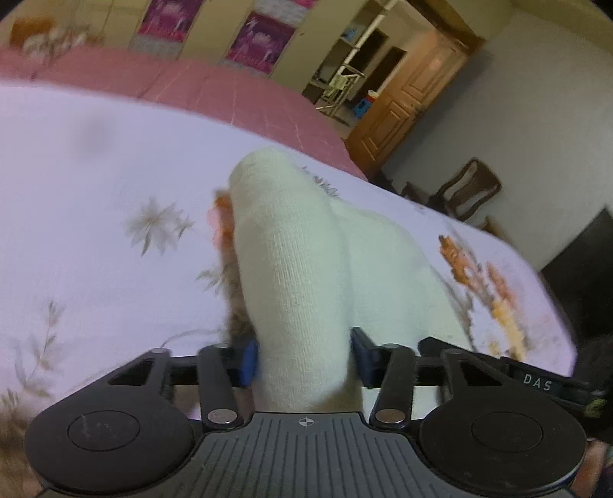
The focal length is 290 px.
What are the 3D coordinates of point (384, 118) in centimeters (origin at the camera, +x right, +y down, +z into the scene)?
(89.6, -168.4, 292.0)

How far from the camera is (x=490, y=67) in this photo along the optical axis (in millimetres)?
1934

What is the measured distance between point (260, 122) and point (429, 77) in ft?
7.776

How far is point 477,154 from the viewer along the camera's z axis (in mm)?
2154

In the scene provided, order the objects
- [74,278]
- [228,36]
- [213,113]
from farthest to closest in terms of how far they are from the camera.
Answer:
1. [228,36]
2. [213,113]
3. [74,278]

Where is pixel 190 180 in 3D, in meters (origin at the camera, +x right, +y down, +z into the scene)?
(-0.116, -0.085, 0.262)

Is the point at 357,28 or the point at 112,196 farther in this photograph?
the point at 357,28

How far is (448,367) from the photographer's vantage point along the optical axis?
82 mm

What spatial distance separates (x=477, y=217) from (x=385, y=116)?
1.631 meters

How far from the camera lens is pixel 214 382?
78 mm

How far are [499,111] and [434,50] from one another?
1117 millimetres

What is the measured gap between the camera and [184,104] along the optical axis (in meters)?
0.944

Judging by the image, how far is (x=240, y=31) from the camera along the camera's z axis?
1572 millimetres

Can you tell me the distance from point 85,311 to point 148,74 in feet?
5.066

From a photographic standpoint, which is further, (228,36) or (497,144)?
(497,144)

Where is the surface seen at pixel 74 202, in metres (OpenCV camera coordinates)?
(-0.186, -0.049, 0.168)

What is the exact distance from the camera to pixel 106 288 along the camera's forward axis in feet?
0.498

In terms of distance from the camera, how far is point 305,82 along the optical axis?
6.953 feet

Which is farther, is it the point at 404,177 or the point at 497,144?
the point at 404,177

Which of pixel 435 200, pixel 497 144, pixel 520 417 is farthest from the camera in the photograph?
pixel 435 200

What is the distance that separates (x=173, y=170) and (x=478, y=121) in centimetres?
288.0

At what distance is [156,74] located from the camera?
3.619 ft

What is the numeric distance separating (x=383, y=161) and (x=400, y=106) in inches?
27.27
